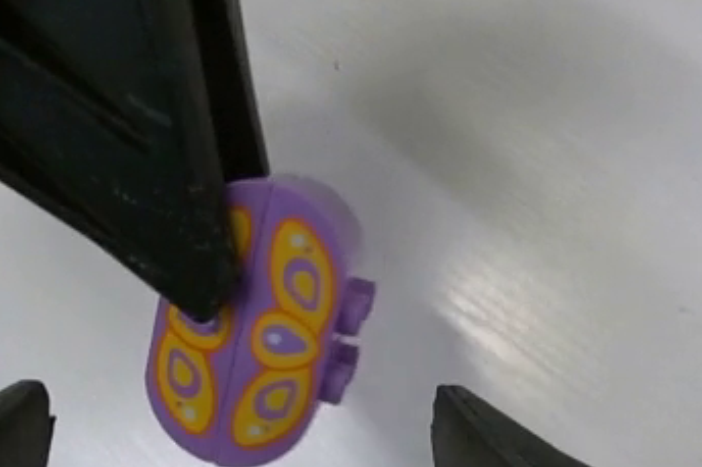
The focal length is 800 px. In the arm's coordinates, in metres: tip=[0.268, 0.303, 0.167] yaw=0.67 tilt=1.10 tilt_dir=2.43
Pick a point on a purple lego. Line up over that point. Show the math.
Purple lego: at (239, 384)
Spot straight below the gripper: (279, 407)
Gap right in the picture ~ -0.007 m
Gap up in the picture ~ 0.004 m
Picture right, in the arm's axes = (cos(yaw), sin(yaw)) = (cos(0.67), sin(0.67)) = (0.784, 0.621)
Picture up, in the arm's axes = (-sin(yaw), cos(yaw)) = (-0.621, 0.784)
Move = gap right * picture right + gap up * picture up = -0.007 * (0.784, 0.621) + 0.004 * (-0.621, 0.784) = (-0.008, -0.001) m
New position = tip + move = (0.268, 0.303) + (-0.008, -0.001) = (0.260, 0.302) m
Length of the move = sqrt((-0.008)**2 + (-0.001)**2) = 0.008 m
Lined up to begin with (within 0.02 m)? 0.008 < 0.02, so yes
